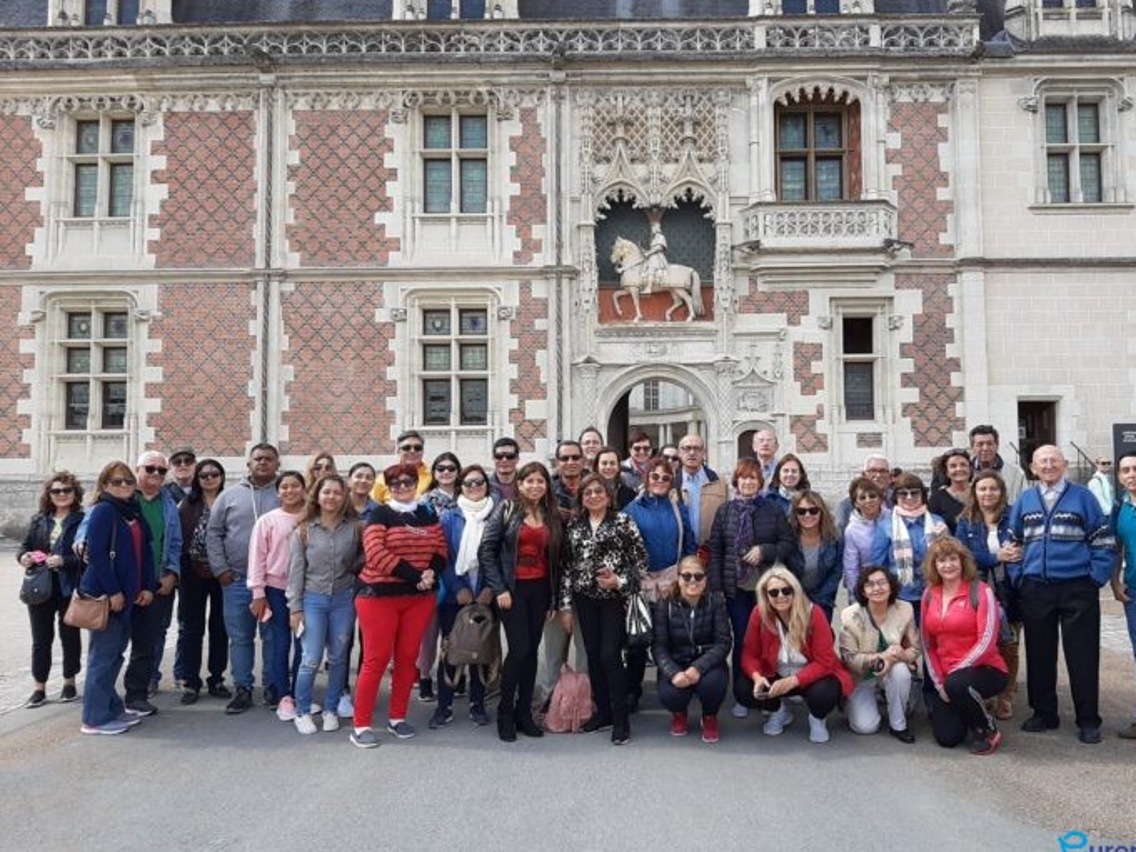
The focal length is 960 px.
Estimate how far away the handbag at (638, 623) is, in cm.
575.0
